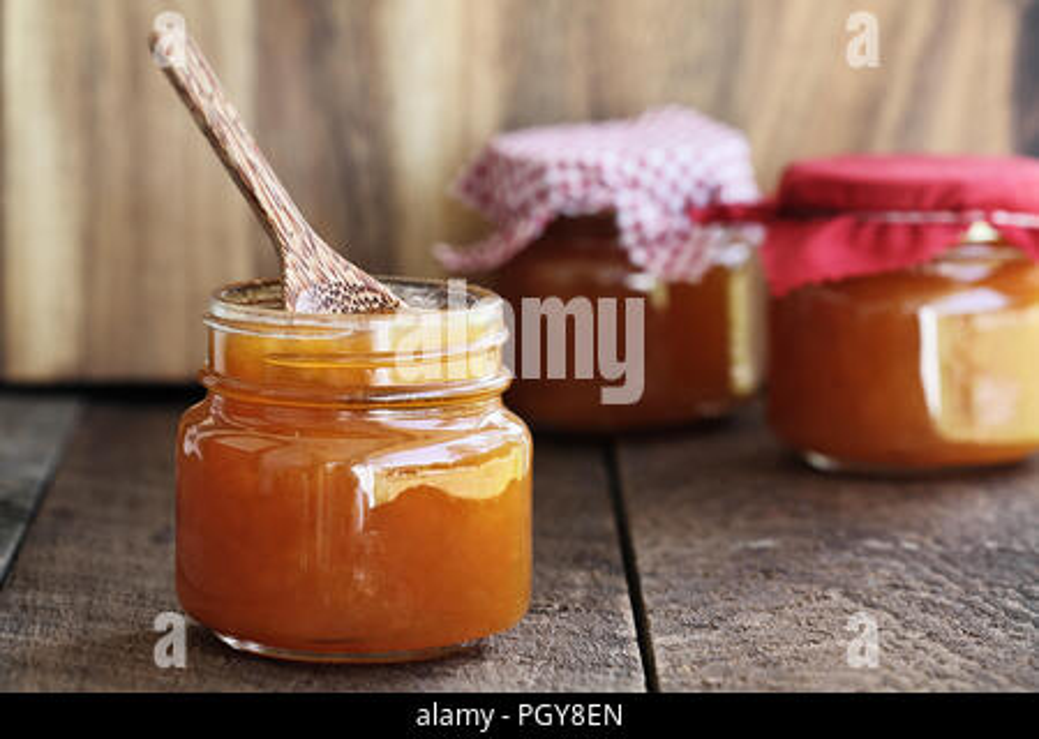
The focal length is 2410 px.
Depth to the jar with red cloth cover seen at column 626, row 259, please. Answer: 70.1cm
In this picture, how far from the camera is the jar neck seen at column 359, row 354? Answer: 50.2cm
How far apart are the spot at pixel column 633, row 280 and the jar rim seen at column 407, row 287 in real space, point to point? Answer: 16.4cm
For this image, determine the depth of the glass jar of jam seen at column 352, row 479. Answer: 49.8cm
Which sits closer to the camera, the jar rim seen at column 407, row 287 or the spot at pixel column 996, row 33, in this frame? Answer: The jar rim seen at column 407, row 287
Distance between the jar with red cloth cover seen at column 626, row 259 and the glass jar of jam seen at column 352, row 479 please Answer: 22.0cm
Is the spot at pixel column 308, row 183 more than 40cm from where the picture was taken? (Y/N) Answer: Y
